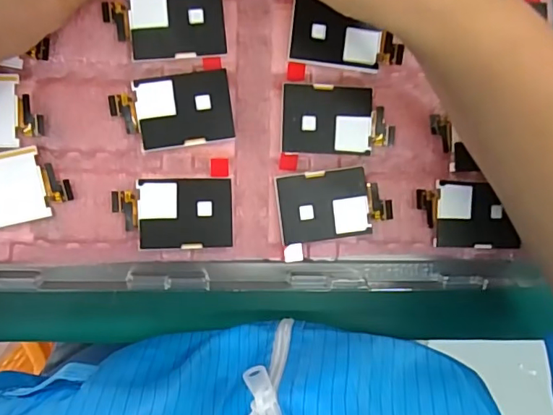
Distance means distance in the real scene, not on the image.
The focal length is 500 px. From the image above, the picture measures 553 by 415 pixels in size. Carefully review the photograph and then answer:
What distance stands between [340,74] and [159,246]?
12.8cm

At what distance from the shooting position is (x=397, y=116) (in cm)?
26.9

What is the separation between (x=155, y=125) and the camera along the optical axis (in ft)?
0.781

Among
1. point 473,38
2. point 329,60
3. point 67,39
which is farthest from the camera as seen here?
point 329,60

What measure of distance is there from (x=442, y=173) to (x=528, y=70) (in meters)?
0.089

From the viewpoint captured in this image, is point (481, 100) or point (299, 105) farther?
point (299, 105)

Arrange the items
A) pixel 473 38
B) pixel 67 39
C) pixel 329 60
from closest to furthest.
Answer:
pixel 473 38 → pixel 67 39 → pixel 329 60

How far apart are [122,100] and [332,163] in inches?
4.38

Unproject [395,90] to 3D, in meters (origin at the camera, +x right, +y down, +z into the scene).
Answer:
(0.061, -0.060, 0.269)

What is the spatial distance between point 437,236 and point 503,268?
0.213 ft

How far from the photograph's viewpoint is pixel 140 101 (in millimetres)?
237

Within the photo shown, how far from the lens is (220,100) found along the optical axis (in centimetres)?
24.4

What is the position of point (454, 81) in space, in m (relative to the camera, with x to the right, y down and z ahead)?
(0.069, -0.050, 0.206)

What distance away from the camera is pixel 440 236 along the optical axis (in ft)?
0.915

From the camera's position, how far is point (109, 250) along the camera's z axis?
241mm

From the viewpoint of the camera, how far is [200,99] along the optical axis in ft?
0.795

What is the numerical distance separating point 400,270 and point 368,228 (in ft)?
0.130

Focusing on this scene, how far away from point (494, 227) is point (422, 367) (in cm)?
8.6

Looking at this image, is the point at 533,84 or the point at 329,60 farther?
the point at 329,60

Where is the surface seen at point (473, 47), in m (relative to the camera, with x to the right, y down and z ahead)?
(0.070, -0.058, 0.192)

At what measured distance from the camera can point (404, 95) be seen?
26.9 centimetres

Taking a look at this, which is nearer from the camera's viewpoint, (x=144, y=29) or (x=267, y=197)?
(x=144, y=29)

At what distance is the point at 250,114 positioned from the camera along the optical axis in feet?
0.838
